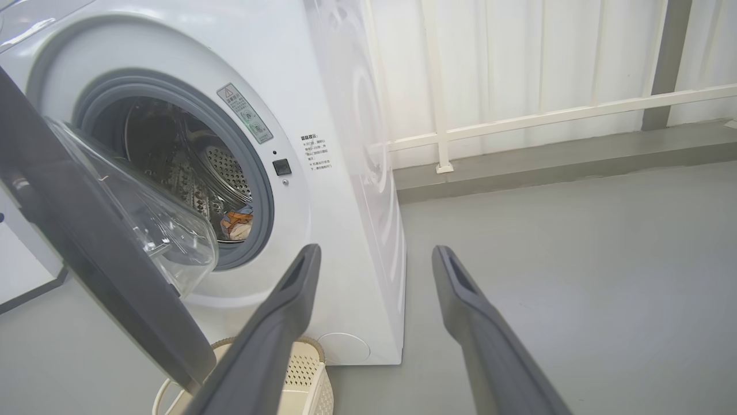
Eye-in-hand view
pixel [402, 24] rearward offset from pixel [319, 342]: 48.4 cm
farther from camera (pixel [131, 390] vs pixel [439, 41]): Pixel [439, 41]
pixel [591, 382] depth from viewpoint: 47.7 cm
camera-nearest of pixel [529, 157] and pixel [488, 29]: Pixel [488, 29]
